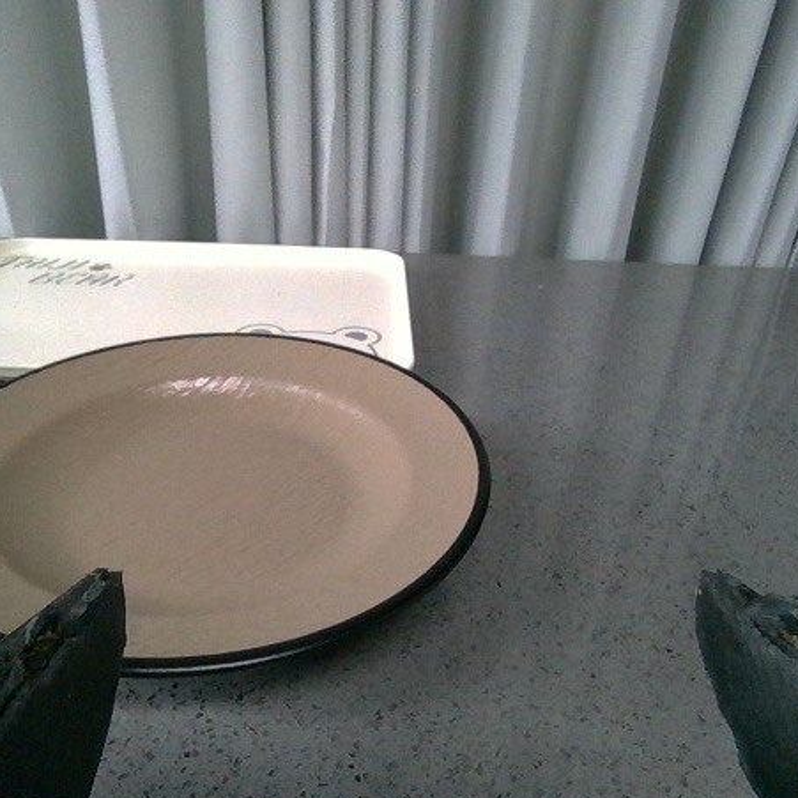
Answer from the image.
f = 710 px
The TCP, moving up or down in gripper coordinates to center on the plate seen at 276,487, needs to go 4 in down.
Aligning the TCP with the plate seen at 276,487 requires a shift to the left.
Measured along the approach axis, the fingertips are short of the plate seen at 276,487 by 7 in.
